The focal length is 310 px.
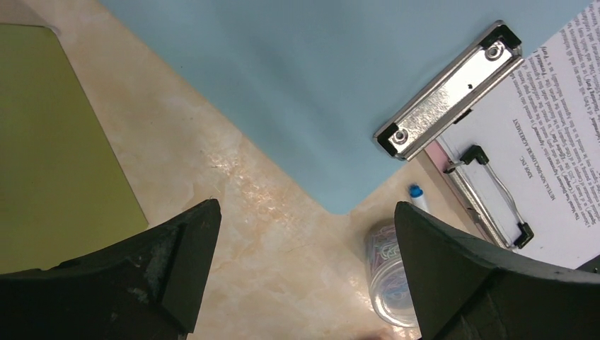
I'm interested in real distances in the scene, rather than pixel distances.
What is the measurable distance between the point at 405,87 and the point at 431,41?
30mm

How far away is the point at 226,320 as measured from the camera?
0.942ft

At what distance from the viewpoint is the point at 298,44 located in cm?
19.0

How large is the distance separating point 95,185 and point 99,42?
0.092 m

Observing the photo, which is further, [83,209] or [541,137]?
[541,137]

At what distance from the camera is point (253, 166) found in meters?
0.228

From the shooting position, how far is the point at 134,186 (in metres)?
0.233

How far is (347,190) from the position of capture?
217 millimetres

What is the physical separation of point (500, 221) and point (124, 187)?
0.931ft

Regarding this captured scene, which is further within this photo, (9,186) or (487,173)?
(487,173)

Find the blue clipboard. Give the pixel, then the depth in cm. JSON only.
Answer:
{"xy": [297, 93], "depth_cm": 19.8}

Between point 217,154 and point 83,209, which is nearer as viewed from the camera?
point 83,209

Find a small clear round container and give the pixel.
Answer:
[388, 277]

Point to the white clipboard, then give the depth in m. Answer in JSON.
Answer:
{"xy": [559, 127], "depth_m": 0.206}

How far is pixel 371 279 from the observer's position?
0.696ft

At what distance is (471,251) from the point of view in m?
0.085

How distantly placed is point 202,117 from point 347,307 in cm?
21.0

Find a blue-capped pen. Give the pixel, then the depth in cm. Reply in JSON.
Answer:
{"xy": [418, 195], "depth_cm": 23.1}

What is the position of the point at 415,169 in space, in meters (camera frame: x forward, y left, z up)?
(0.230, -0.083, 0.000)

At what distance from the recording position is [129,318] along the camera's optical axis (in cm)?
7.5

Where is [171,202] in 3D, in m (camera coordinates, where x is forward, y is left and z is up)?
(0.239, 0.105, -0.026)
